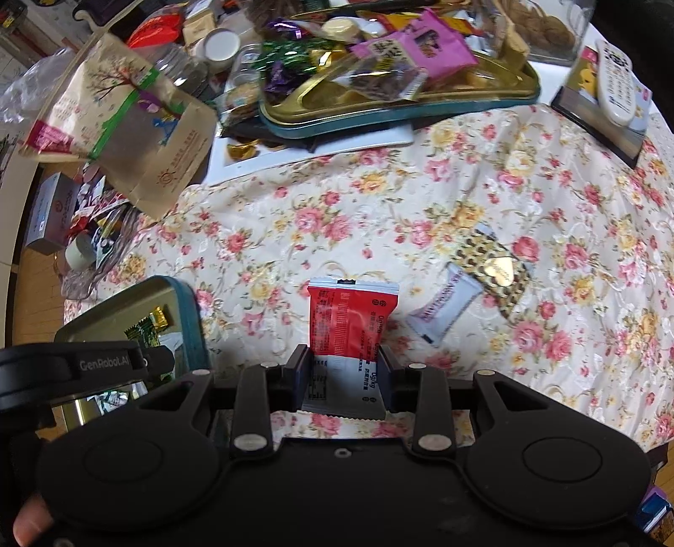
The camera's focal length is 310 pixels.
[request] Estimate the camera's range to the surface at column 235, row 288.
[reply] around 11.8 inches
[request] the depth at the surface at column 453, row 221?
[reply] around 10.3 inches
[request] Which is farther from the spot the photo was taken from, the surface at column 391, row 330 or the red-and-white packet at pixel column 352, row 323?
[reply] the surface at column 391, row 330
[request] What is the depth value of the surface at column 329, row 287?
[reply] around 5.4 inches
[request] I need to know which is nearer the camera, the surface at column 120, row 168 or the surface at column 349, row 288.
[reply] the surface at column 349, row 288
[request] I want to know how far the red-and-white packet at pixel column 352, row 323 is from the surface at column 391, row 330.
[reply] around 5.1 inches
